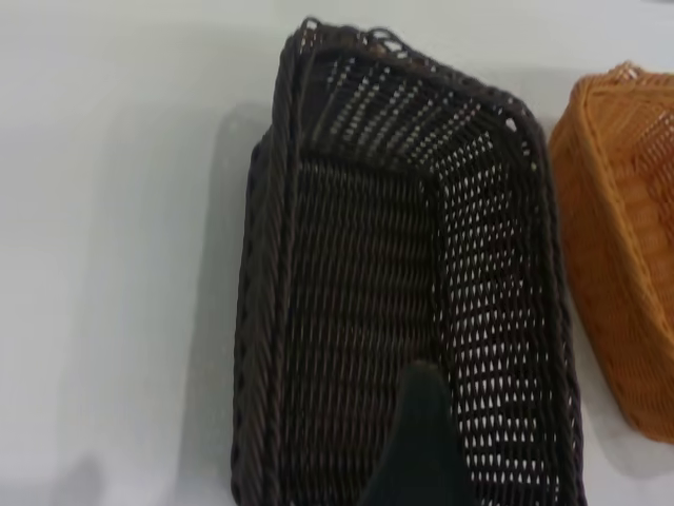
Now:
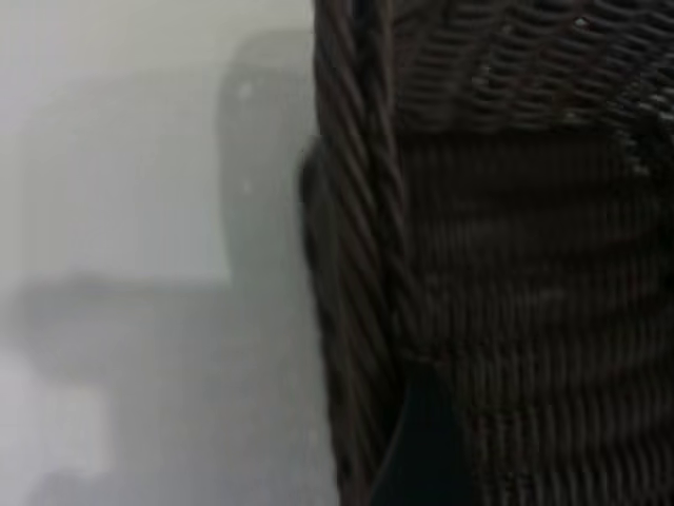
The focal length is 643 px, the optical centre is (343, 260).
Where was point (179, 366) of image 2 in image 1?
[162, 248]
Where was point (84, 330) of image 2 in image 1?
[116, 217]
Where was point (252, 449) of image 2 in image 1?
[192, 299]
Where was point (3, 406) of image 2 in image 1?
[68, 241]
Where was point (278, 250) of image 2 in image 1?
[225, 206]
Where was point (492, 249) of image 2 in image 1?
[341, 228]
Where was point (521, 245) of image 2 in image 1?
[358, 230]
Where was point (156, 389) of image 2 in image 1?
[147, 255]
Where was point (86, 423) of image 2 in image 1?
[108, 261]
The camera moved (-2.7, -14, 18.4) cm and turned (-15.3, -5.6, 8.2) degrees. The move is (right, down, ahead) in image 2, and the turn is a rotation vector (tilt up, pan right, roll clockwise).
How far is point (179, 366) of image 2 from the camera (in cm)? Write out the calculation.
Same point in image 1: (162, 248)
Lens distortion: small
Corrected for the turn = (162, 248) rotated by (15.3, 5.6, -8.2) degrees = (211, 96)
Disparity in y = 96 - 366 = -270 px
Pixels from centre = 96 - 260 = -164 px
Depth = (focal length · move down - pixels from centre · move ahead) / disparity = (643 · (-14) - (-164) · 18.4) / (-270) = (-9002 - (-3017.6)) / (-270) = -5984.4 / (-270) = 22.2 cm
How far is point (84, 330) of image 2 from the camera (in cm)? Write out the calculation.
Same point in image 1: (116, 217)
Lens distortion: small
Corrected for the turn = (116, 217) rotated by (15.3, 5.6, -8.2) degrees = (159, 72)
Disparity in y = 72 - 330 = -258 px
Pixels from centre = 72 - 260 = -188 px
Depth = (focal length · move down - pixels from centre · move ahead) / disparity = (643 · (-14) - (-188) · 18.4) / (-258) = (-9002 - (-3459.2)) / (-258) = -5542.8 / (-258) = 21.5 cm
